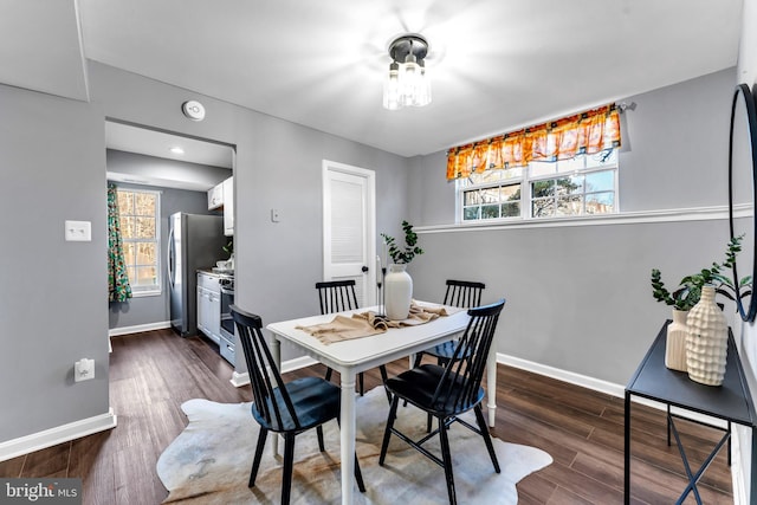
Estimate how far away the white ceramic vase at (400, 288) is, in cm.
196.6
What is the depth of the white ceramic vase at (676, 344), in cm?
117.5
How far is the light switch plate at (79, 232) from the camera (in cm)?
199.7
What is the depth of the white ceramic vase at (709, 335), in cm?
104.4
